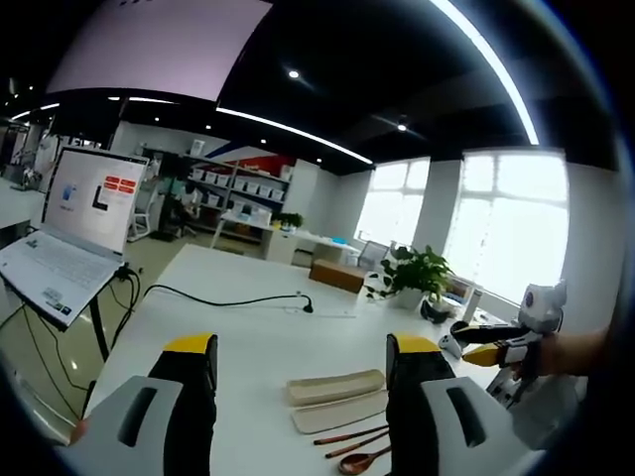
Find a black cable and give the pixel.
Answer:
(226, 302)

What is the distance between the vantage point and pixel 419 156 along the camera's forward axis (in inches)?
128.91

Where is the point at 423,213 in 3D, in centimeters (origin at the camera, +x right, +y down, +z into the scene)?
(181.7, -41.7, 298.4)

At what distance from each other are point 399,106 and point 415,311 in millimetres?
2734

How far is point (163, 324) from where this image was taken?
0.379 m

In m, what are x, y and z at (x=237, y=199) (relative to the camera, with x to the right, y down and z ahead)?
(-1.866, -1.049, 5.232)

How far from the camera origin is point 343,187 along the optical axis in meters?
5.815

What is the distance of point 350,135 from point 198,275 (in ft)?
13.592

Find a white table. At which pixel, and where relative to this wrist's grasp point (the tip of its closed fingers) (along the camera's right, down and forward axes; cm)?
(248,327), offset (-16.0, 18.6, 39.2)

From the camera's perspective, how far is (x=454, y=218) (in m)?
2.401

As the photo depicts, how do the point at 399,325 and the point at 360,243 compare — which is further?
the point at 360,243

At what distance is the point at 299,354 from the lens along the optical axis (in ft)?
1.523

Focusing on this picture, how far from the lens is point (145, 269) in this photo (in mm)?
2087

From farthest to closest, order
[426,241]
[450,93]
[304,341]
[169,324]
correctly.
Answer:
[426,241] → [450,93] → [304,341] → [169,324]

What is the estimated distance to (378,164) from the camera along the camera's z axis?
4.505m

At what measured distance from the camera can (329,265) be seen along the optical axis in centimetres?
118.0

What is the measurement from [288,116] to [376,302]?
4.096m

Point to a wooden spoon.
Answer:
(362, 459)

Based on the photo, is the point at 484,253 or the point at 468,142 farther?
the point at 468,142

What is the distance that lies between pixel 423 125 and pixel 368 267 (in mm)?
2468
